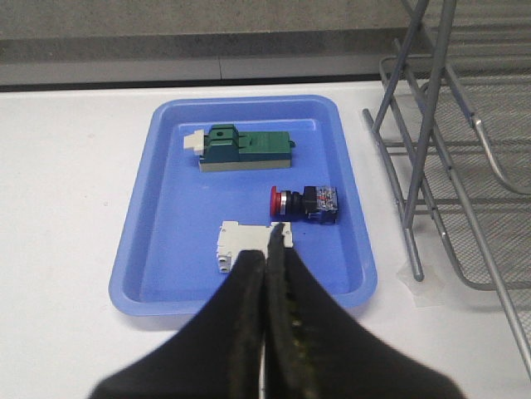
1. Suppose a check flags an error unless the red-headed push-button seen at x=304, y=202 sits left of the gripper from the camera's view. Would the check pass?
no
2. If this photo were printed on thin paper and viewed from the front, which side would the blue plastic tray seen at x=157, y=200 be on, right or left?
left
